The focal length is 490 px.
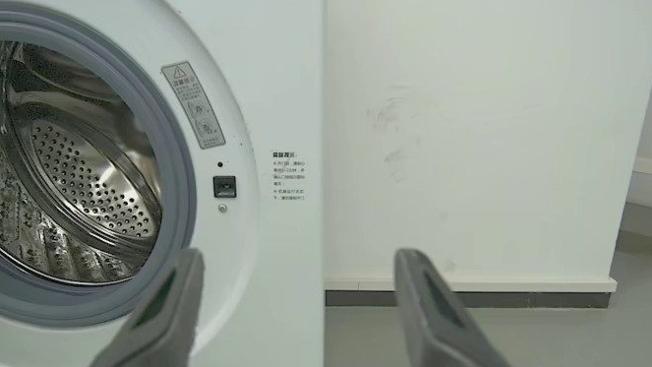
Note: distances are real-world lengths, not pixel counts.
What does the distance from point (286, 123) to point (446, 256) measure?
2.573 feet

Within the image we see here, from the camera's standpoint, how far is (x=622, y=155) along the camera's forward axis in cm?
108.8

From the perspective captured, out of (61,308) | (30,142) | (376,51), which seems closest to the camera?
(61,308)

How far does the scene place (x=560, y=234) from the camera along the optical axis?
3.702 ft

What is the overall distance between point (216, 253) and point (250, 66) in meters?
0.192

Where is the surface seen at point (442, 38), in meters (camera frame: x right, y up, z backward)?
(0.225, 0.282, -1.010)

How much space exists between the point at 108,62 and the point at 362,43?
649 mm

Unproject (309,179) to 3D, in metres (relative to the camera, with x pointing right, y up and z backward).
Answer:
(-0.017, 0.003, -0.456)

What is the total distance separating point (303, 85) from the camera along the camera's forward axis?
0.432m

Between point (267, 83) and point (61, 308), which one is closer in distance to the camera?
point (267, 83)

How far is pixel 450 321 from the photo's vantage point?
9.1 centimetres

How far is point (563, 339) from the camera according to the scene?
1.049m

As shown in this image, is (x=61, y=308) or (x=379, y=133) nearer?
(x=61, y=308)

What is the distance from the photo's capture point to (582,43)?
1.021 m

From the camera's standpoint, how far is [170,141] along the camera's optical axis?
464 mm

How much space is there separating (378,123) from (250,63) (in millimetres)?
650

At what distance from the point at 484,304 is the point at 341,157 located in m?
0.499

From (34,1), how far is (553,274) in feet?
3.722

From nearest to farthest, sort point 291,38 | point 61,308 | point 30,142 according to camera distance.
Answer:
point 291,38
point 61,308
point 30,142

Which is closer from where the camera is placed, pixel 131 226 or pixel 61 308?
pixel 61 308

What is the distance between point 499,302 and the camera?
1161 millimetres

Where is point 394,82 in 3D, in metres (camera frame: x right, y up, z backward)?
(0.137, 0.205, -1.032)

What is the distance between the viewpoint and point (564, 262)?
1.148m
